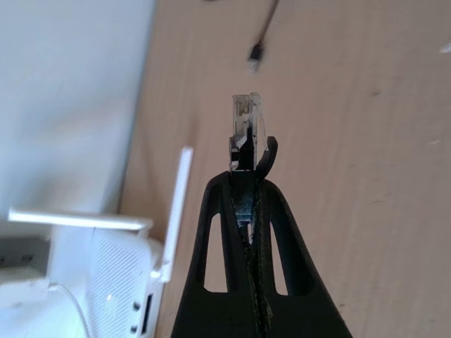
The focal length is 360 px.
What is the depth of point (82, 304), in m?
0.520
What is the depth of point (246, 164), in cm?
12.0
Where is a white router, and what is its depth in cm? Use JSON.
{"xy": [129, 274], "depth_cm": 46.8}
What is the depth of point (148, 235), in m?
0.475
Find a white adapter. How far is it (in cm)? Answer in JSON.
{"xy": [12, 286], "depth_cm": 39.6}
